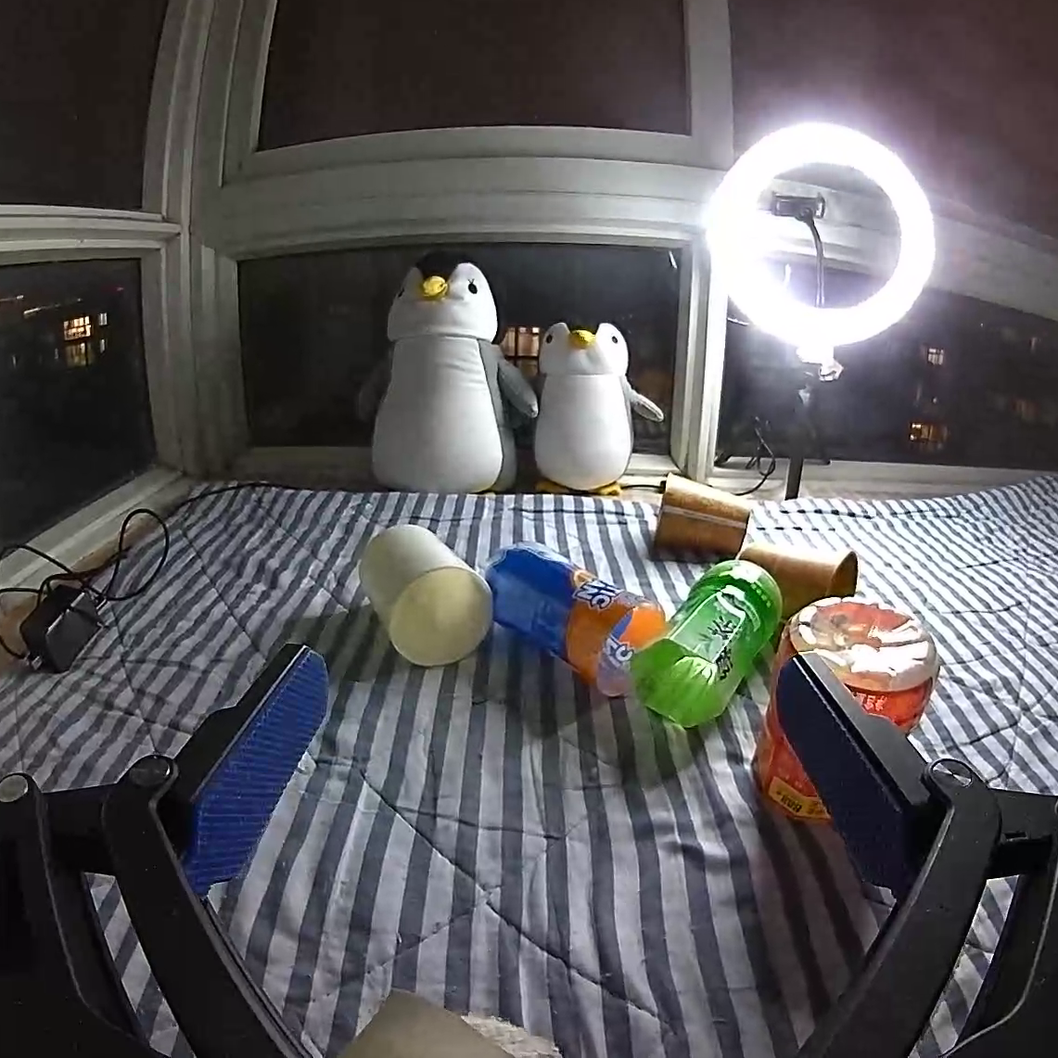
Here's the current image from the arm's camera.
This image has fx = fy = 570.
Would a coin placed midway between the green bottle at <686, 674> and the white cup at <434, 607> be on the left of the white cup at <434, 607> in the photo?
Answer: No.
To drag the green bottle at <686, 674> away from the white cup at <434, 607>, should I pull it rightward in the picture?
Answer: Yes.
